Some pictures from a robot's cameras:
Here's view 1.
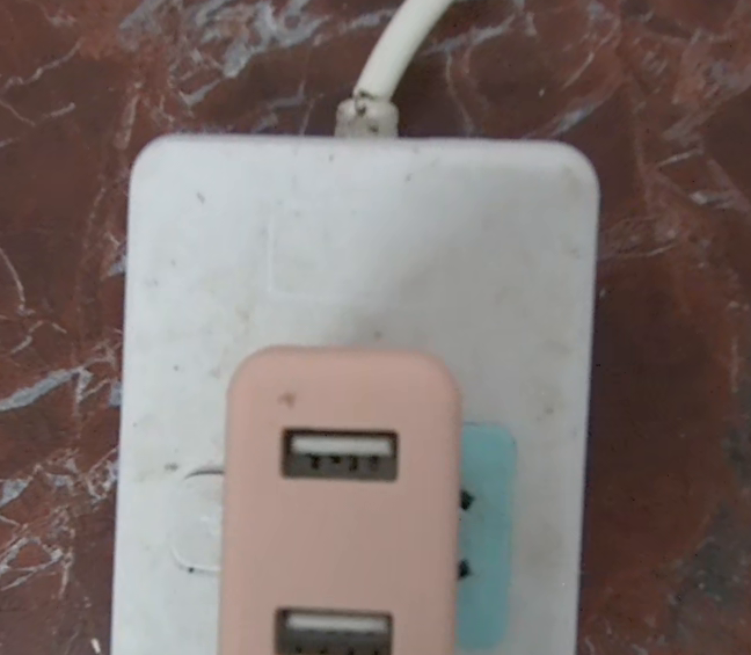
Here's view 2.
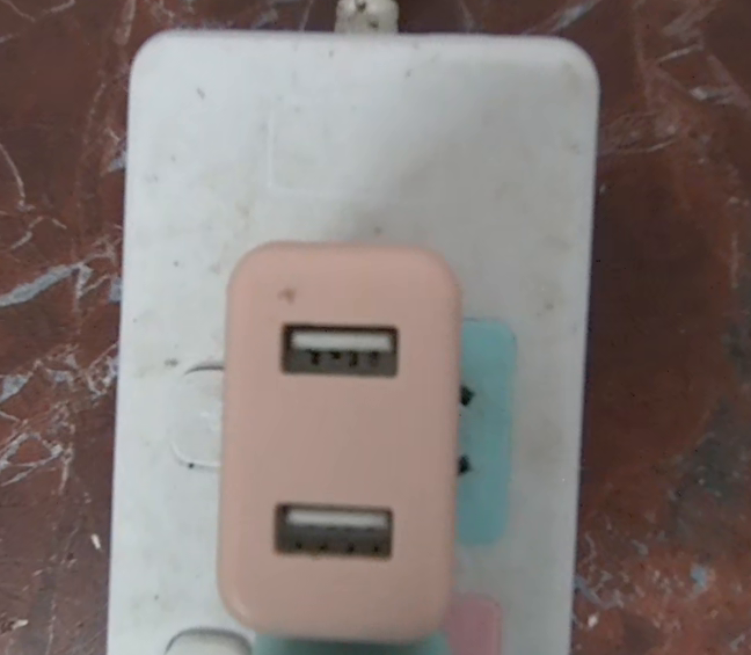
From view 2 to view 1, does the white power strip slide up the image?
No
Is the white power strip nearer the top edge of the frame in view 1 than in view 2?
No
